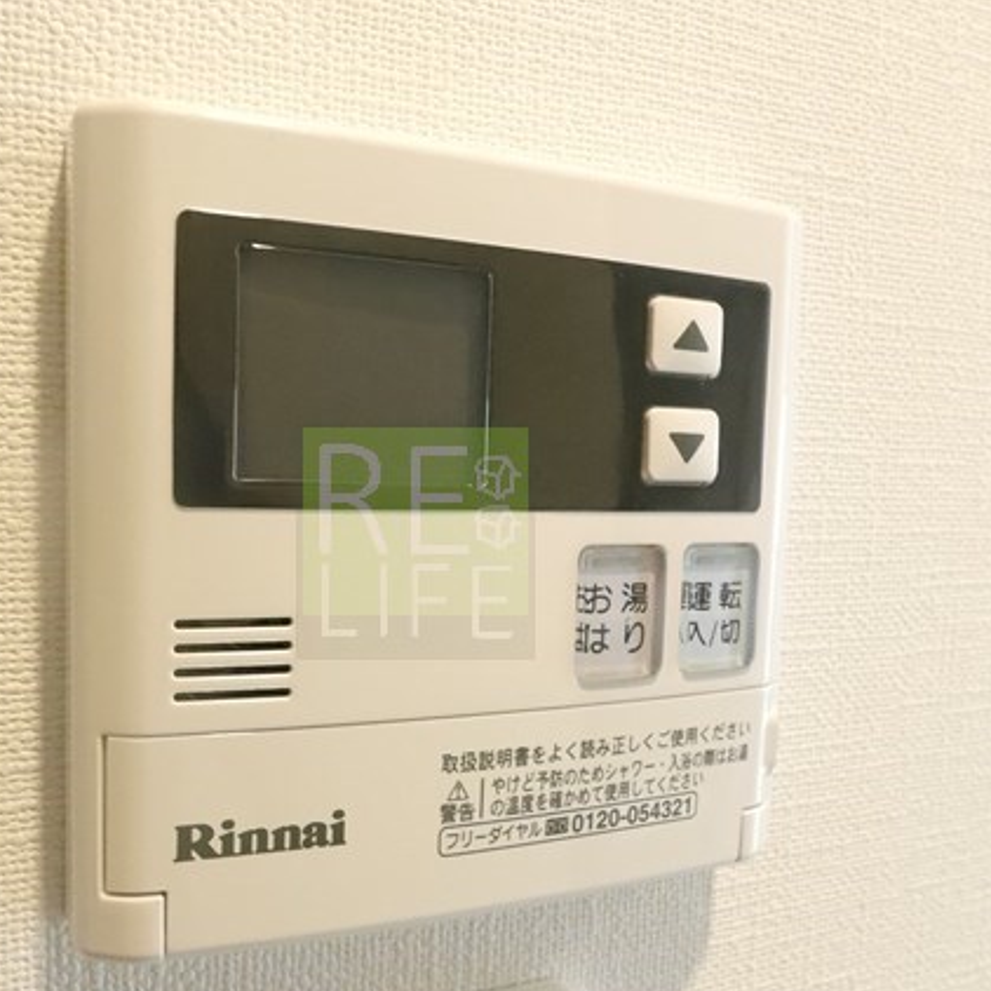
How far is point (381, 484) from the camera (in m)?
0.152
